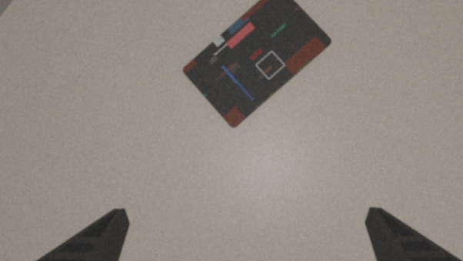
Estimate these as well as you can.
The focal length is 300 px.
Work out how far the spot at <182, 187> is from the camera's viewpoint.
A: 65.1 centimetres B: 35.9 centimetres C: 19.8 centimetres
Answer: C
Work out how far the card is from the camera's viewpoint.
A: 77.3 centimetres B: 39.1 centimetres C: 19.8 centimetres
Answer: C
Work out how far the spot at <433, 78> is from the camera's viewpoint.
A: 18.9 centimetres B: 4.2 centimetres C: 8.9 centimetres
Answer: A
Work out how far the spot at <18, 204> is from the camera's viewpoint.
A: 20.7 centimetres B: 38.8 centimetres C: 11.0 centimetres D: 5.9 centimetres
Answer: A
